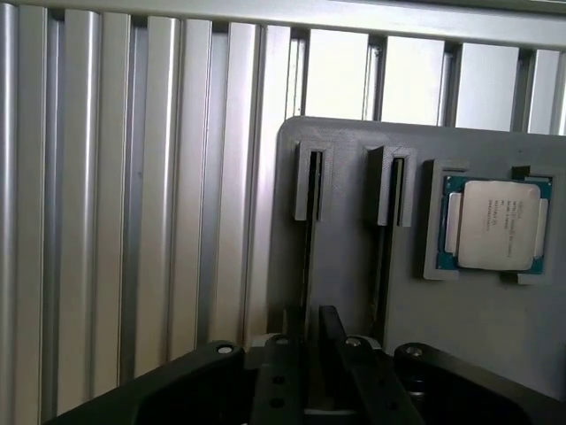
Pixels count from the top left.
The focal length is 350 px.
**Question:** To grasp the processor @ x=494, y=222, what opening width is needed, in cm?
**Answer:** 5.2 centimetres

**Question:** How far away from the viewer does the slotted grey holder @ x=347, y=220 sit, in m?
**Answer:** 0.175 metres

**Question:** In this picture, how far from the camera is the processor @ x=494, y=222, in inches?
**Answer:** 6.4 inches

